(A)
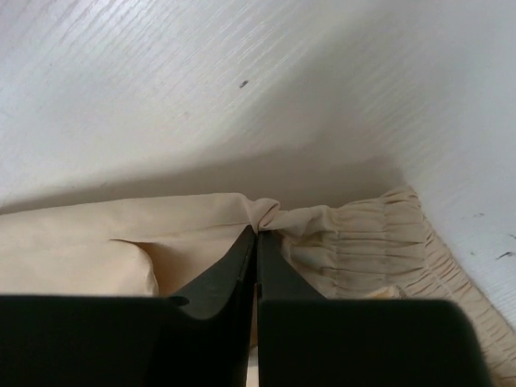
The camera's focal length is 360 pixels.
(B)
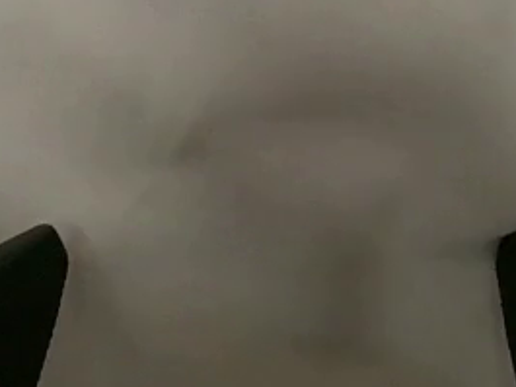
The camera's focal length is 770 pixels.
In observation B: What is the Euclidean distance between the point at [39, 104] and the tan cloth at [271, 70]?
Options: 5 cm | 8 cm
5 cm

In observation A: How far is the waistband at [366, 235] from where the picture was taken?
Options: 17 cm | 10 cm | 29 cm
17 cm

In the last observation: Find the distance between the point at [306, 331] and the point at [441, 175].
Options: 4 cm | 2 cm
4 cm

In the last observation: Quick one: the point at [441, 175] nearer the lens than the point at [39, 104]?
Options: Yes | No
Yes

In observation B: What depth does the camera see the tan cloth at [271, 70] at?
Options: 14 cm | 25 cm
14 cm

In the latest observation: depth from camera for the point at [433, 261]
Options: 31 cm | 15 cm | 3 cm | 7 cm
15 cm

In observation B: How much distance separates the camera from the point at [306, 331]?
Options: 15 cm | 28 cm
15 cm

